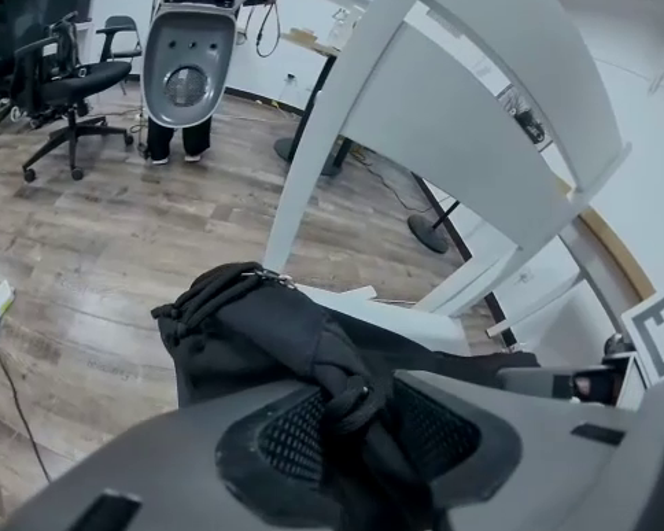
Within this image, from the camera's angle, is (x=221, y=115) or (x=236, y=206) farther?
(x=221, y=115)

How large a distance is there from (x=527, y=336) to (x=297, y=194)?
161.0 centimetres

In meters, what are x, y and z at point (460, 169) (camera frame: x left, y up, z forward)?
(-0.120, 0.094, 0.165)

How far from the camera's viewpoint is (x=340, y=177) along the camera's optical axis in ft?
5.213

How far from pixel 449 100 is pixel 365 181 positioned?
68.07 inches

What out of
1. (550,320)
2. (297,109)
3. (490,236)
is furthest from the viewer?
(297,109)

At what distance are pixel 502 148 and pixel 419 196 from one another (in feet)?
7.200

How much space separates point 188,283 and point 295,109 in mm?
2534

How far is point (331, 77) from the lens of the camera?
4.69 inches

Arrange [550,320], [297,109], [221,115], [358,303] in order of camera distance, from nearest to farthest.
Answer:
1. [358,303]
2. [550,320]
3. [221,115]
4. [297,109]

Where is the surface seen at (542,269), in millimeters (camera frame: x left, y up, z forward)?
(-1371, -23, 950)

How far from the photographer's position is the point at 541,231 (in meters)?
0.206

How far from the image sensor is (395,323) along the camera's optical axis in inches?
12.02

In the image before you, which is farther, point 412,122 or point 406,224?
point 406,224

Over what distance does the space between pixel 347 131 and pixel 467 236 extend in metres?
1.923

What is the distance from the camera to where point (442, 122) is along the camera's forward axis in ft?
0.451

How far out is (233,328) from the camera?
111mm

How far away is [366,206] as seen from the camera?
1.446 m

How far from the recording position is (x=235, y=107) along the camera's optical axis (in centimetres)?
182.1

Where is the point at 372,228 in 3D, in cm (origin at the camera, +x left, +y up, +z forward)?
(-25.3, 23.7, 128.8)

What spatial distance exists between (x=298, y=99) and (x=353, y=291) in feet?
8.322

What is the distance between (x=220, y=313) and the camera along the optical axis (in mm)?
115

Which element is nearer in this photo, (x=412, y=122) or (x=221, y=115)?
(x=412, y=122)
